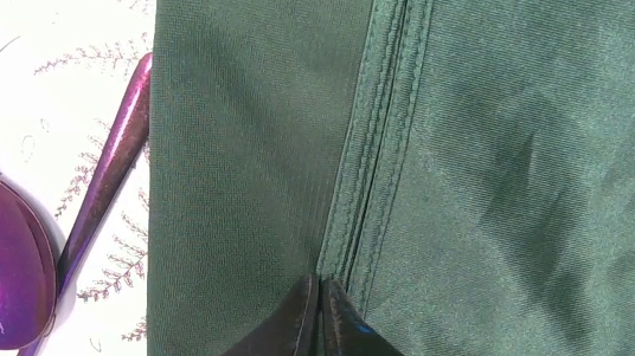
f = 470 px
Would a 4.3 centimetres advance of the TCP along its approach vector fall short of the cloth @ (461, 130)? no
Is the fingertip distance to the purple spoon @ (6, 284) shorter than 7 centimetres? no
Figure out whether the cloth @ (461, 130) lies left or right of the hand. right
